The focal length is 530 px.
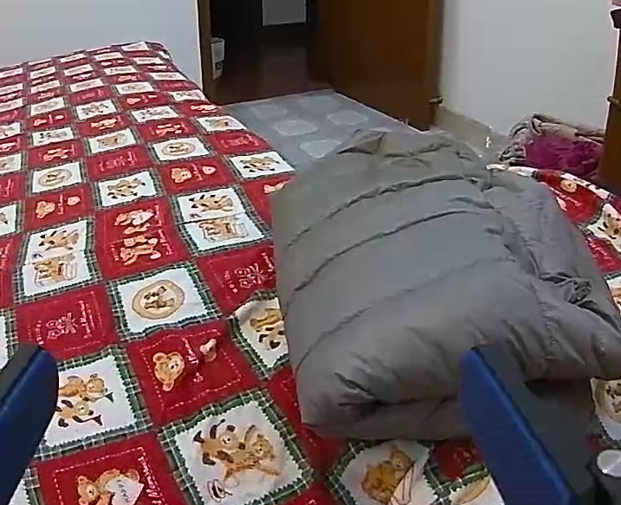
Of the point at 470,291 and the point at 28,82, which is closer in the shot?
the point at 470,291

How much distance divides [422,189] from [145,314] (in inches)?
10.43

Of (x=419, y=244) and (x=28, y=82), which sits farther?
(x=28, y=82)

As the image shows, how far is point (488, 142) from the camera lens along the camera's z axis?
2.138 meters

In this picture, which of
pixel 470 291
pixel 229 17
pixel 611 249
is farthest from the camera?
pixel 229 17

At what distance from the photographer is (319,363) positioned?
0.304 metres

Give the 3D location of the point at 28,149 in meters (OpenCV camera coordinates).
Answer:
(-0.476, -0.168, 0.799)

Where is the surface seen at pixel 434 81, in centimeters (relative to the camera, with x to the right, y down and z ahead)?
(58.9, -77.8, 234.7)

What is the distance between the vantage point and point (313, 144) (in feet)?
7.363

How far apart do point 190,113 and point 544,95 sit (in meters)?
1.465

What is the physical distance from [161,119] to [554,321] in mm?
770

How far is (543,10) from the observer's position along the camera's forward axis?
5.521 ft

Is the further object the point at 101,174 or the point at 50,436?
the point at 101,174

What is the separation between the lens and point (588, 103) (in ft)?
5.389

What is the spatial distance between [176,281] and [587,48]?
5.534 feet

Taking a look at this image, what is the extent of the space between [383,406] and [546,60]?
185.5cm

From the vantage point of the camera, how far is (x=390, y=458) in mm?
319

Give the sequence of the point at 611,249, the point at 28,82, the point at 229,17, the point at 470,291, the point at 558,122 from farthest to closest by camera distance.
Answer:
the point at 229,17 > the point at 558,122 > the point at 28,82 > the point at 611,249 > the point at 470,291

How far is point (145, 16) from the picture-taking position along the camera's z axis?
227.7 centimetres

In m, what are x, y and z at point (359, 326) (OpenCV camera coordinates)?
(0.029, 0.043, 0.310)

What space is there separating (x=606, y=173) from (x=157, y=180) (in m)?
1.011

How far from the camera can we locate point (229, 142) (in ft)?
2.642

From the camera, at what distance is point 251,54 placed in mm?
3610
